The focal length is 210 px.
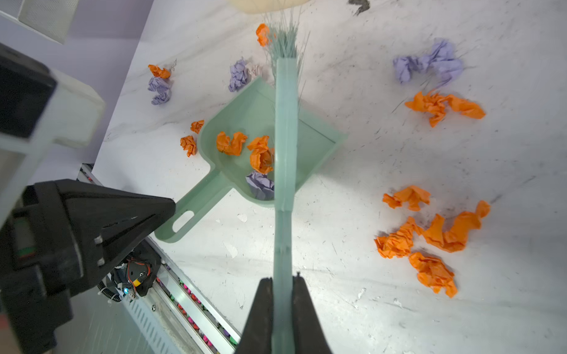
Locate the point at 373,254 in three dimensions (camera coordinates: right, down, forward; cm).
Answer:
(9.4, 7.6, 22.2)

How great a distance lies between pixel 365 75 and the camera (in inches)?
9.73

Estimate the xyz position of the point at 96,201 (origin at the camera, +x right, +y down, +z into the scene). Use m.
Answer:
(-0.132, 0.016, 0.145)

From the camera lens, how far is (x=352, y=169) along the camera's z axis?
24.2cm

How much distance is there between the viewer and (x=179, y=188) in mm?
366

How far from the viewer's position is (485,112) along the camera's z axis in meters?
0.20

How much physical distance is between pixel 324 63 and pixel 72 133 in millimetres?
264

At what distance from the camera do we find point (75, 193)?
14.2cm

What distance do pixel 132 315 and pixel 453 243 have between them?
0.50m

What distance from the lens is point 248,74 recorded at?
0.33m

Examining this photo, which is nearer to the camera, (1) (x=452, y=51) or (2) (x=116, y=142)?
(1) (x=452, y=51)

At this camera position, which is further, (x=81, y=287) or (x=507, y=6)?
(x=507, y=6)

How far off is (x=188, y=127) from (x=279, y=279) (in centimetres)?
35.9

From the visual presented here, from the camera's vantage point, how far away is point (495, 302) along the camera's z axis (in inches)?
7.07

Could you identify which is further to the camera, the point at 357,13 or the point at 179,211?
the point at 357,13

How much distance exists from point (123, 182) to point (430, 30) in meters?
0.58

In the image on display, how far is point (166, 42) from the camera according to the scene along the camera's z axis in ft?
1.46
